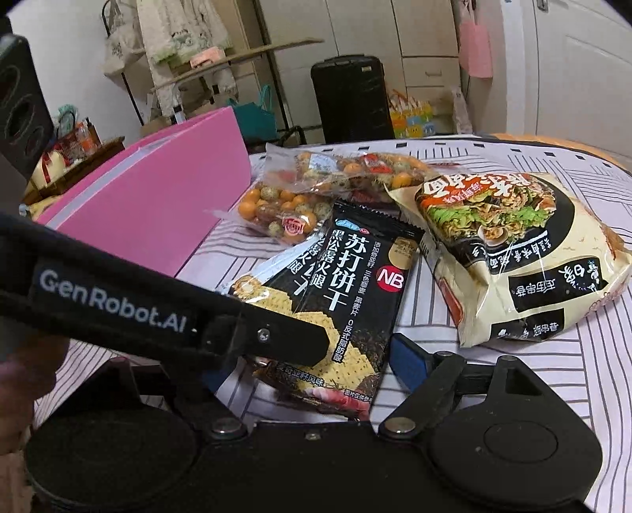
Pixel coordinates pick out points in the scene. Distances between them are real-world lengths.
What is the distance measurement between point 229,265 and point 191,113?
4.800ft

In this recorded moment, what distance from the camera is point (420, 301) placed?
166 millimetres

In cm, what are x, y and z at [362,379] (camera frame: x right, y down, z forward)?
(2.1, 4.6, 12.0)

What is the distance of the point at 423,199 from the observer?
183 mm

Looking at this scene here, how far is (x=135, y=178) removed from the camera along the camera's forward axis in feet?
0.661

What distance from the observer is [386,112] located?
1.308 metres

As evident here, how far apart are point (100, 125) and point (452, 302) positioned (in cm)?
192.0

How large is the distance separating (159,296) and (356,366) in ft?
0.291

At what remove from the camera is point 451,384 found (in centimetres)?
7.3

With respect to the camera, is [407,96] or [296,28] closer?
[296,28]

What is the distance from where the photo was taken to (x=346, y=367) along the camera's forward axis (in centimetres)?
12.3

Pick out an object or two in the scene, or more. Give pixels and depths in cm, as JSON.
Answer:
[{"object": "cream noodle bag", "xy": [513, 252], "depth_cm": 13.4}, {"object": "pink box", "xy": [157, 205], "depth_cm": 22.9}]

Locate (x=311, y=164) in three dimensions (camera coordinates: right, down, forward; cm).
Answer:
(-0.1, -9.6, 24.5)

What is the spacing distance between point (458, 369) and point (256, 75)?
183.8 cm

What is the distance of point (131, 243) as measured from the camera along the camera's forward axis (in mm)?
205

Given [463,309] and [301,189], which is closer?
[463,309]

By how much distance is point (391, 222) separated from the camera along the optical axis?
0.546ft

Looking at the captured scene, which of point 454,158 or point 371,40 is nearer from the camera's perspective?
point 454,158
